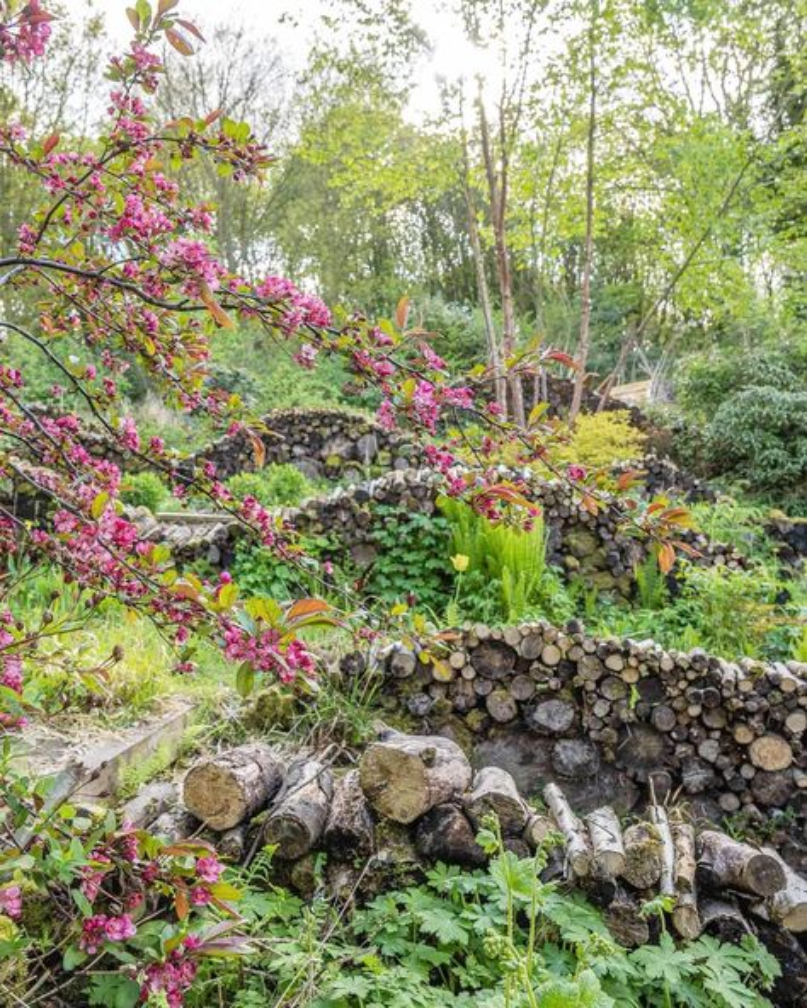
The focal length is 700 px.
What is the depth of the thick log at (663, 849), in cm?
201.2
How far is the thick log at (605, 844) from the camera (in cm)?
195.4
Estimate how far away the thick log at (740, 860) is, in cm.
199.0
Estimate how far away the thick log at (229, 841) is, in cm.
194.6
